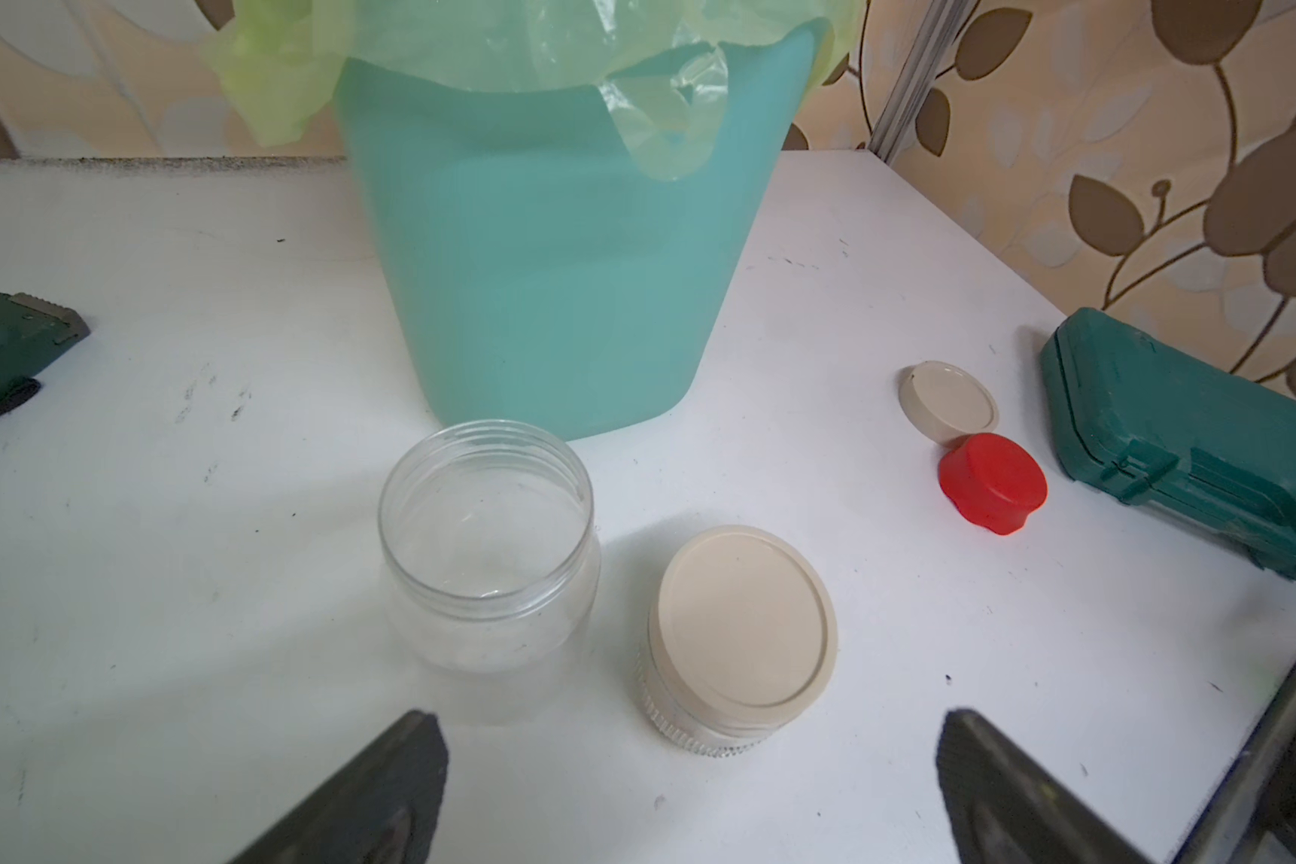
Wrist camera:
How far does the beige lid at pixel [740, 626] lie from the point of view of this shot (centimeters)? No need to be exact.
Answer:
Approximately 21 cm
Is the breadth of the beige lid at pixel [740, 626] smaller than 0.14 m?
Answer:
Yes
